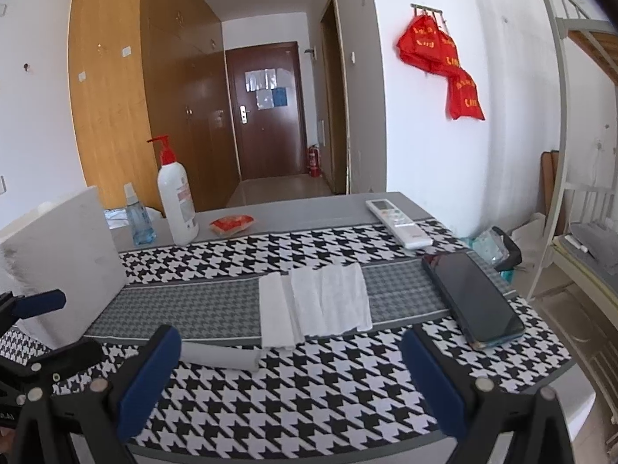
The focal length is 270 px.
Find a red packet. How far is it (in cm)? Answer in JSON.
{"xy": [231, 224], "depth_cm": 46.1}
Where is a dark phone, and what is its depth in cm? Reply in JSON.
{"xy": [472, 298], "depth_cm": 24.4}
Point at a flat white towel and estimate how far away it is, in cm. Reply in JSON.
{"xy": [318, 305], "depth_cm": 28.2}
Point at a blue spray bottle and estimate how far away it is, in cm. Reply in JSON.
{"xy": [138, 220], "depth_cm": 46.6}
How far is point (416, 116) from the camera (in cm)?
115.7
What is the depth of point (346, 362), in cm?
22.1
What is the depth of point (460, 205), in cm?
140.2
